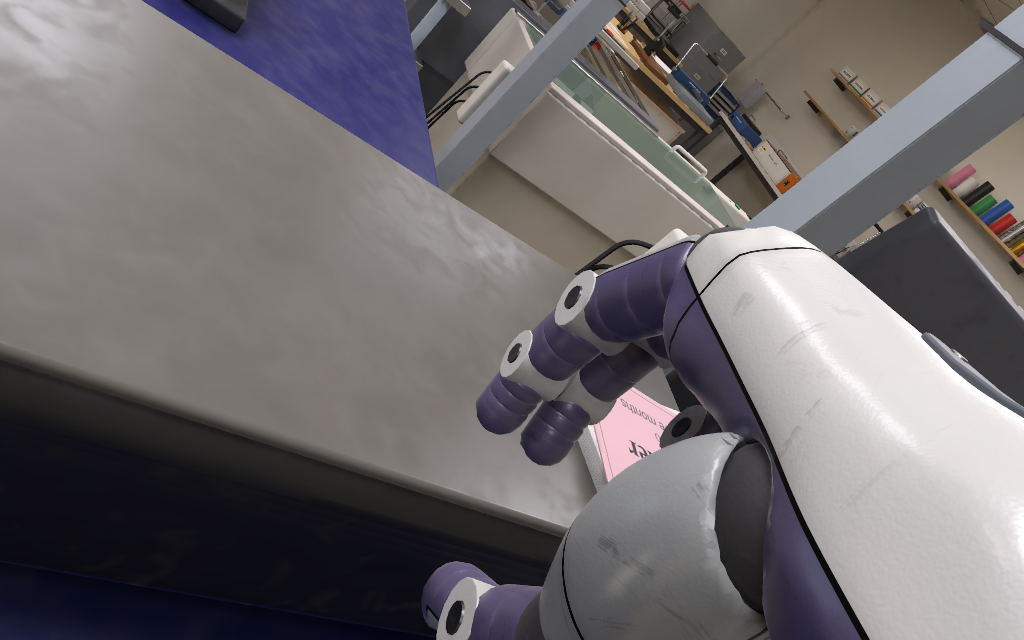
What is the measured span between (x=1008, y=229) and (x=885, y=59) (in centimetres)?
215.9

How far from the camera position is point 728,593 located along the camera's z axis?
9.3 centimetres

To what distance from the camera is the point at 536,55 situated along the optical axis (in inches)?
66.93

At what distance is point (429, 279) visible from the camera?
0.487m

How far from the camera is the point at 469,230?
57.7 centimetres

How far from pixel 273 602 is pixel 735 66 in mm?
7614

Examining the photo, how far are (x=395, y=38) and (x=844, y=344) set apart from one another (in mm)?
1409

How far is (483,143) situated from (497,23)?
675 millimetres

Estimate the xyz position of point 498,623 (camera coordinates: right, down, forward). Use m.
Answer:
(-0.002, 0.055, 0.136)

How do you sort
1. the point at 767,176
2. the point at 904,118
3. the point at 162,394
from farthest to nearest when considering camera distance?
the point at 767,176, the point at 904,118, the point at 162,394

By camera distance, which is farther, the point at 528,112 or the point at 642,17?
the point at 642,17

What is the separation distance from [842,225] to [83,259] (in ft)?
2.312

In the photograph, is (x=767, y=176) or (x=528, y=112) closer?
(x=528, y=112)

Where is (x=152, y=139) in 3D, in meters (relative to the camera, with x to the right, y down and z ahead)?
(-0.182, -0.092, 0.377)

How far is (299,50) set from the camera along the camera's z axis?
105.9 cm

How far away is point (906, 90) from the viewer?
6332 millimetres

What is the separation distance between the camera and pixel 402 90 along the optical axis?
48.97 inches

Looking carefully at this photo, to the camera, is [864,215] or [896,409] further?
[864,215]

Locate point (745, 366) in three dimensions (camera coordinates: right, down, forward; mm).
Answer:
(33, 7, 106)

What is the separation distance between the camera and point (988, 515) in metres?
0.069

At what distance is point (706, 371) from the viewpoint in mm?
116

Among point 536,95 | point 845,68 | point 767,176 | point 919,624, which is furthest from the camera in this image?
point 845,68

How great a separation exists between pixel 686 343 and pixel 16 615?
351 mm
